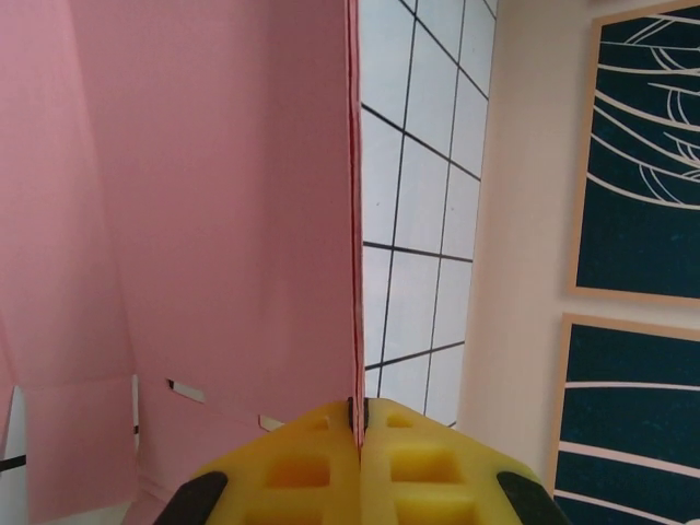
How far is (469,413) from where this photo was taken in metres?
0.555

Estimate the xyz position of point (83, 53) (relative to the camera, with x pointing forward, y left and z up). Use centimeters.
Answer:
(18.0, 11.2, 9.0)

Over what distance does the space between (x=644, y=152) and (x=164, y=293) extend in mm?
511

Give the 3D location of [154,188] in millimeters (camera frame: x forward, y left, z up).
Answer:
(179, 81, 33)

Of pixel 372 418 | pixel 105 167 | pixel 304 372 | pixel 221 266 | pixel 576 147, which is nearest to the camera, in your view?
pixel 372 418

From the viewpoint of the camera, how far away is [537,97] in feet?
1.749

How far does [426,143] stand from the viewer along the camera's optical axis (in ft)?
1.319

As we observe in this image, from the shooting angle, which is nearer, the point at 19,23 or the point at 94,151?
the point at 19,23

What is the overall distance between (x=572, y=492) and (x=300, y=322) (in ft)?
1.664

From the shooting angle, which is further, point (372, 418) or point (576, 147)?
point (576, 147)

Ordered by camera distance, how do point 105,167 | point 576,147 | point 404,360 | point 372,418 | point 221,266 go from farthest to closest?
point 576,147 → point 404,360 → point 105,167 → point 221,266 → point 372,418

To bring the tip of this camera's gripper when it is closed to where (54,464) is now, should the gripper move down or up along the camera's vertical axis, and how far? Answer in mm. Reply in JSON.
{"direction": "down", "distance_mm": 54}

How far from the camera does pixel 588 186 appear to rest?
0.498m

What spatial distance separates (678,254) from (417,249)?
11.21 inches

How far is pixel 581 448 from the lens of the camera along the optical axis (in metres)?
0.489

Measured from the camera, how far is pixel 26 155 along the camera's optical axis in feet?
0.576

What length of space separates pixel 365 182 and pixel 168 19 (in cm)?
19.1

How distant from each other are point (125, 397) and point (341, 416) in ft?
0.571

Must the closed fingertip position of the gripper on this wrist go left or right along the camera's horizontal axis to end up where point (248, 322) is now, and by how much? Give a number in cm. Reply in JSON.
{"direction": "left", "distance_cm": 3.9}

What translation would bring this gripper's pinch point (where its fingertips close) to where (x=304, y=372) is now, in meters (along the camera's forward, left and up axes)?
(0.047, 0.017, 0.000)

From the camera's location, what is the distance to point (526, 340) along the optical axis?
0.527 metres

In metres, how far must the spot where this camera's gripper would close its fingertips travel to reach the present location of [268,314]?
0.068

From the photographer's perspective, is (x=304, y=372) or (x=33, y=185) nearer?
(x=304, y=372)

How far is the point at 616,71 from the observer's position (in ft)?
1.602

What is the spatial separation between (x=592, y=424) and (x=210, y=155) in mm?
511

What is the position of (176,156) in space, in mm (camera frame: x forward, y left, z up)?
(168, 67, 43)

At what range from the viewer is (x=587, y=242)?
49.6 centimetres
